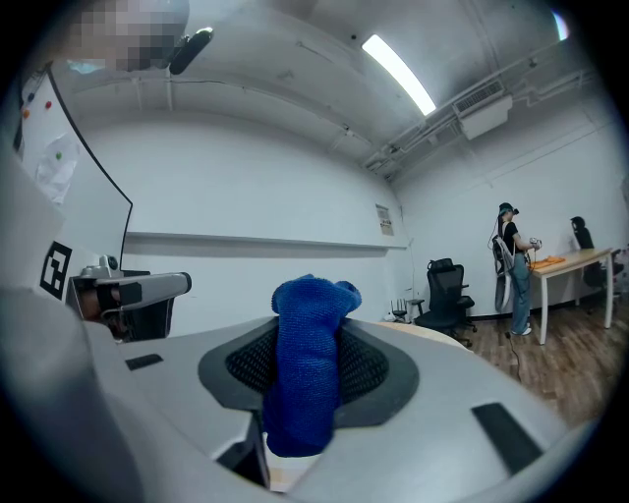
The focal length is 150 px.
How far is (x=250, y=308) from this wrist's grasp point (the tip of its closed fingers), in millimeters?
1329

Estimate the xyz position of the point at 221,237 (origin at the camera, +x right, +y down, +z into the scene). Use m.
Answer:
(-0.761, -0.071, 1.113)

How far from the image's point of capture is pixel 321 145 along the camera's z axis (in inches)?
80.45

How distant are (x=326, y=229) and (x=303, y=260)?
17.43 inches

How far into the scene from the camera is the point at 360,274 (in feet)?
6.473

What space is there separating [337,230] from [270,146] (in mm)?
1300

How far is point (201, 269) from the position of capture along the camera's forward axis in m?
1.074

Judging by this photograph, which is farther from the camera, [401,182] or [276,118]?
[401,182]

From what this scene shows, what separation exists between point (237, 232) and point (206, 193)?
45.5cm

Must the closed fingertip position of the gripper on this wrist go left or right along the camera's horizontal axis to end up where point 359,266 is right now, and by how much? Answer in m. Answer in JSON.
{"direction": "right", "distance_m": 0.647}

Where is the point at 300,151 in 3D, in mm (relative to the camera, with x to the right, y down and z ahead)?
(-174, -1251, 1769)

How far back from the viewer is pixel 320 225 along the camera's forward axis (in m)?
1.634

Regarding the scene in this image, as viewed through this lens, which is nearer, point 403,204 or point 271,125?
point 271,125

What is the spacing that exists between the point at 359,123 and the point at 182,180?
7.996 feet

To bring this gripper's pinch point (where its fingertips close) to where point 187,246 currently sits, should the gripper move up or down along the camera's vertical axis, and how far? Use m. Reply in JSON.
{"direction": "up", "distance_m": 0.051}

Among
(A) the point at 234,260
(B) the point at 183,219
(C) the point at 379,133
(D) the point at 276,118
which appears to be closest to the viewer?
(B) the point at 183,219

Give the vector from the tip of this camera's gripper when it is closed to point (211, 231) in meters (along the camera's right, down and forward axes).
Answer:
(-0.811, -0.170, 0.946)

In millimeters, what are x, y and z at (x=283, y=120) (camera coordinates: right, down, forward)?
(-395, -1667, 1595)

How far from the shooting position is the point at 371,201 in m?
2.318

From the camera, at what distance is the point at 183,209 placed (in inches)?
37.62

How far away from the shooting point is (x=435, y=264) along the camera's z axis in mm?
1653

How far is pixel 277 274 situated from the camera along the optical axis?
1417 mm

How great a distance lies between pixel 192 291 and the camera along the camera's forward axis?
0.991 metres

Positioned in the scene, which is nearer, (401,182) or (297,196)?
(297,196)

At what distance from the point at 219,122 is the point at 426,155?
11.069 ft

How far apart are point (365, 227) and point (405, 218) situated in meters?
1.323

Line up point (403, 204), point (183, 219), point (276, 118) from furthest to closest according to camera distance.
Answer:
point (403, 204) > point (276, 118) > point (183, 219)
